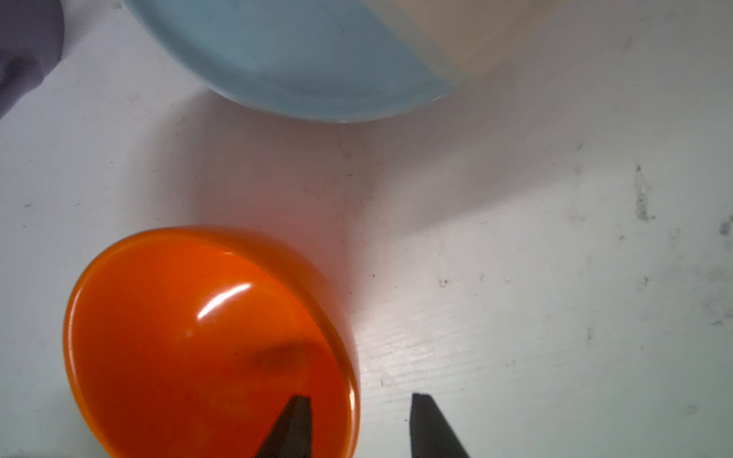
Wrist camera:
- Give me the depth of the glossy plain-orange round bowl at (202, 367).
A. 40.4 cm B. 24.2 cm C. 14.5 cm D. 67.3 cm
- C
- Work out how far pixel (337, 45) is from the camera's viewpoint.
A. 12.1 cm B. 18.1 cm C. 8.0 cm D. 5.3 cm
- A
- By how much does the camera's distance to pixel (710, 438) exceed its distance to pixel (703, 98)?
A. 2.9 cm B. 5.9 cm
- A
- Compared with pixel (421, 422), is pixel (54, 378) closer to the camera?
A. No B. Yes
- A
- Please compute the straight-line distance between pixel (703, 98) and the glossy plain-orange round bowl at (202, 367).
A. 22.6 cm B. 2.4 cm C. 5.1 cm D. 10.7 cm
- A
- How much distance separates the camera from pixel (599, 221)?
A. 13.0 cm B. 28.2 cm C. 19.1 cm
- A
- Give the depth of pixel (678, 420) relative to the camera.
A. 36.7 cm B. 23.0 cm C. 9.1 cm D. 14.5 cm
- D
